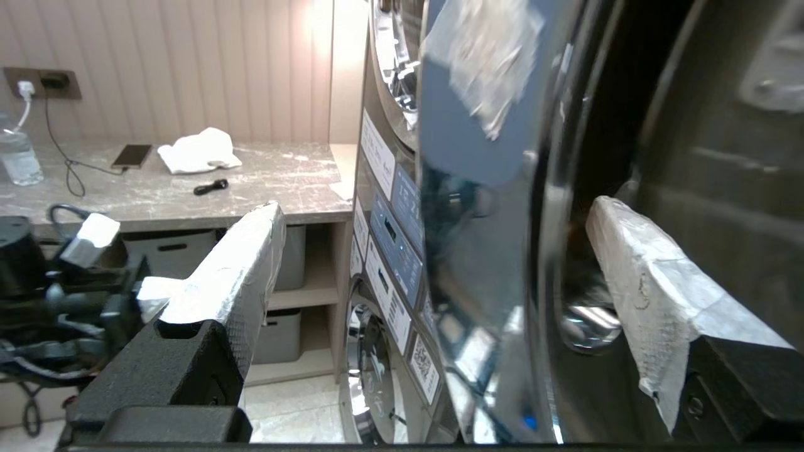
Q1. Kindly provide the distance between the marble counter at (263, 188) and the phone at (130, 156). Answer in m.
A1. It comes to 0.453 metres.

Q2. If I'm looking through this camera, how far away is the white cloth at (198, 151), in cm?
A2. 126.5 centimetres or so.

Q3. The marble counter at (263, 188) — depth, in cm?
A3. Estimated at 126.0 centimetres.

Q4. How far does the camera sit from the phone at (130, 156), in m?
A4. Approximately 1.294 metres.

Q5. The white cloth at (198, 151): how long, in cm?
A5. close to 20.8 centimetres

